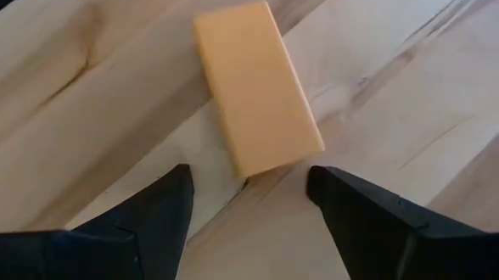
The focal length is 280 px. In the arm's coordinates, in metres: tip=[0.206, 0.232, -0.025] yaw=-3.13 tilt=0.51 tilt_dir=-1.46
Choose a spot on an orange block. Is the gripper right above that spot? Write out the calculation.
Orange block: pixel (258, 98)
Spot straight below the gripper: (259, 175)
Offset right in the picture ≈ -0.001 m
Offset up in the picture ≈ 0.023 m
Picture right, in the arm's axes = (cos(yaw), sin(yaw)) = (cos(-3.13), sin(-3.13)) = (-1.000, -0.012)
Picture up, in the arm's axes = (-sin(yaw), cos(yaw)) = (0.012, -1.000)
Move = offset right · picture right + offset up · picture up = -0.001 · (-1.000, -0.012) + 0.023 · (0.012, -1.000) = (0.001, -0.023) m
New position = tip + move = (0.206, 0.232) + (0.001, -0.023) = (0.207, 0.209) m
Distance to move = √(0.001² + (-0.023)²) = 0.023 m
Lined up (within 0.02 m)? 0.023 ≥ 0.02, so no
